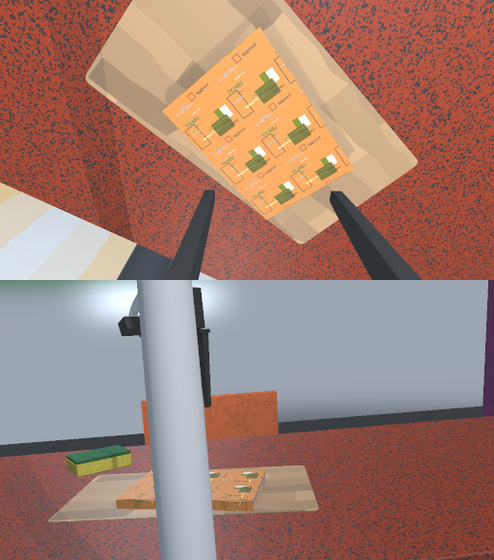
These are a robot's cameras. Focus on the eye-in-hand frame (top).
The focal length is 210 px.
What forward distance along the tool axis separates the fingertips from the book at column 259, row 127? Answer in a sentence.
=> The remaining forward travel before the fingers are even with the book at column 259, row 127 is 11.6 centimeters.
